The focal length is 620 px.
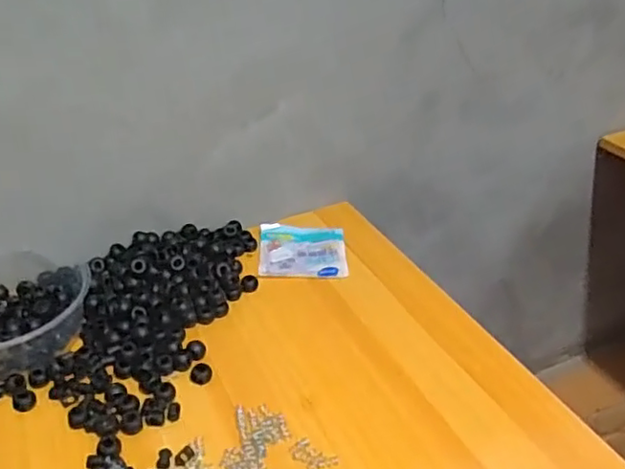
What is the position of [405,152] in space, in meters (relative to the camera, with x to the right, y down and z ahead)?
(0.113, -0.100, 0.761)

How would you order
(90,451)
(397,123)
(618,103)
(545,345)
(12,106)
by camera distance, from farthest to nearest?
(545,345), (618,103), (397,123), (12,106), (90,451)

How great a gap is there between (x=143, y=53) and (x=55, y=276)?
0.243 metres

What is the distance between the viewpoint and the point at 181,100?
0.623 metres

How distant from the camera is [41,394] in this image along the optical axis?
0.509 m

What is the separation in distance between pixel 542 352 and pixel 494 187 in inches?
16.96

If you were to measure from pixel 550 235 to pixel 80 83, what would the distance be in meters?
0.758

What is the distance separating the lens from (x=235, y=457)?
45.9 centimetres

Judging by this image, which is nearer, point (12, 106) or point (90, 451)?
point (90, 451)

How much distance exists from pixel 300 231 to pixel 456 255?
0.313 m

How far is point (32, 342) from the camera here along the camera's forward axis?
1.772ft

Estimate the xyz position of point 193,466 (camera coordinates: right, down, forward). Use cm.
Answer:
(-8.7, 17.1, 45.3)

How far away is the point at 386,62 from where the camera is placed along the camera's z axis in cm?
69.6

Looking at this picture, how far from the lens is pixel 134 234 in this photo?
66.5 centimetres

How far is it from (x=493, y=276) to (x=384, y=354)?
0.511 meters

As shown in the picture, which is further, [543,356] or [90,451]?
[543,356]

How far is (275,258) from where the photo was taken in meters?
0.671

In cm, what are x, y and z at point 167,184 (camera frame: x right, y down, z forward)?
(-15.5, -5.4, 65.8)

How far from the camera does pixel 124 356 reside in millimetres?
536

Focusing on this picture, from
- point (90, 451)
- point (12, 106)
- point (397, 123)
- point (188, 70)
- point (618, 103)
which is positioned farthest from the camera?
point (618, 103)

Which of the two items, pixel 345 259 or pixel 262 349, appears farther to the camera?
pixel 345 259

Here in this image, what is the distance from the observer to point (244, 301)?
2.030 feet

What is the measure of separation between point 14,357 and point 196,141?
0.273 metres
